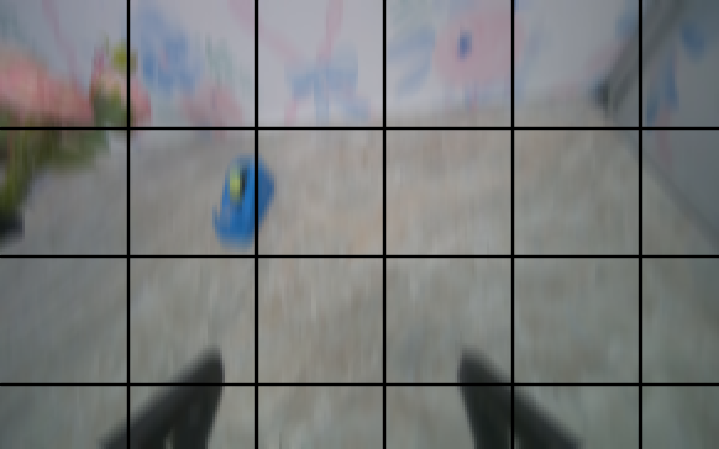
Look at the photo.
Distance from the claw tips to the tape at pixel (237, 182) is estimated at 13.0 inches.
